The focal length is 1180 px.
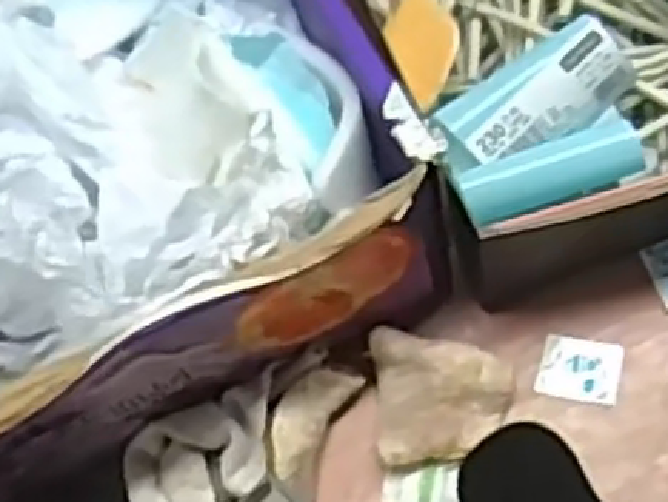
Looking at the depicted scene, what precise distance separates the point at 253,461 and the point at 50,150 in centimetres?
19.2

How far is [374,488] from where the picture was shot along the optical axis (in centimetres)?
64.3

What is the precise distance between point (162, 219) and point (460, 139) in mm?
170

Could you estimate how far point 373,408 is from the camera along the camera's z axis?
0.659m

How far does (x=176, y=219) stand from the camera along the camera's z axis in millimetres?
570

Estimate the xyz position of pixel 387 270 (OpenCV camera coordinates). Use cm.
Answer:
(2.9, 1.0, 62.2)

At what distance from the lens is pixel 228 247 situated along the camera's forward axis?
22.44 inches

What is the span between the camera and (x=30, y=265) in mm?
517

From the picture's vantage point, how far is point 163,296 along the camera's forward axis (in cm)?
58.8

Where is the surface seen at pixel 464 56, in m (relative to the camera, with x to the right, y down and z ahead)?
(0.079, -0.118, 0.705)

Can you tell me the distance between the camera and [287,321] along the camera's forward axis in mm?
618

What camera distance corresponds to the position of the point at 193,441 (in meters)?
0.647

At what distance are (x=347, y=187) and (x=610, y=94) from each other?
0.554 feet

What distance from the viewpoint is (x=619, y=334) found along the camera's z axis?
0.659 meters

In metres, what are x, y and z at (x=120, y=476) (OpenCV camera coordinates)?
(-0.112, 0.121, 0.653)
